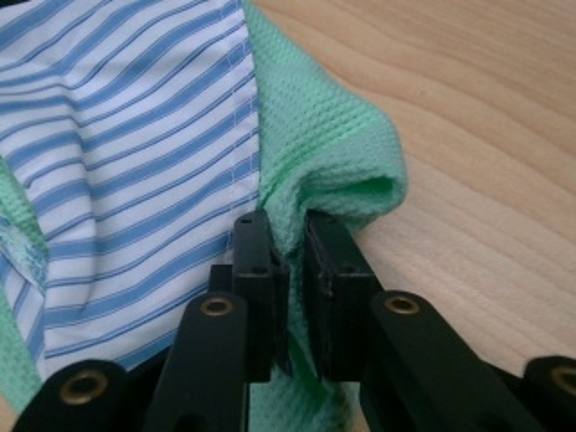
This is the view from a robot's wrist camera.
Roughly how far is pixel [13, 292] from pixel [227, 197] in the actual scene? Tell me briefly.
I'd say 5.8 cm.

Compute the depth of pixel [13, 292] in camera coordinates. Tell me briefly.
It's roughly 8.9 cm from the lens.

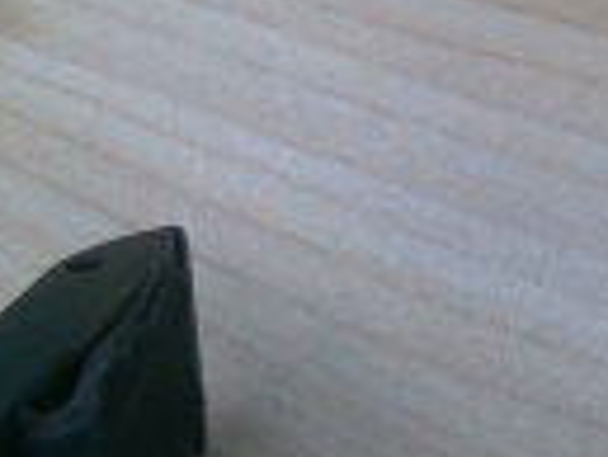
Roughly how far is pixel [223, 96] from pixel [544, 426] in the actual scene? Tell me briefly.
I'd say 5.6 cm.

Compute the depth of pixel [223, 96] in camera coordinates. Tell me briefly.
It's roughly 12.7 cm from the lens.

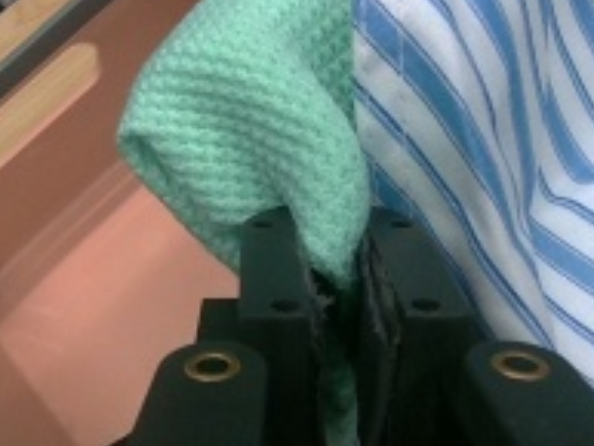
Roughly how far is pixel [109, 7] from pixel [238, 121] in the actual scene? Tell me briefly.
I'd say 22.3 cm.

Compute the depth of pixel [35, 426] in camera coordinates. Tell me briefly.
It's roughly 27.6 cm from the lens.

